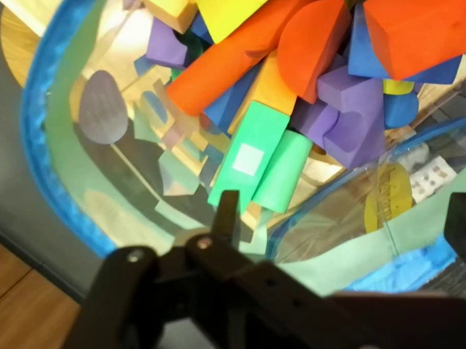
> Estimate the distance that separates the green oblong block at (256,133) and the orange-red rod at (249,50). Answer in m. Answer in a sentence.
I'd say 0.072 metres.
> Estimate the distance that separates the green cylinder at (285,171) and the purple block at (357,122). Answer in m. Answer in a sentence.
I'd say 0.082 metres.
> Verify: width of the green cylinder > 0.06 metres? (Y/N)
N
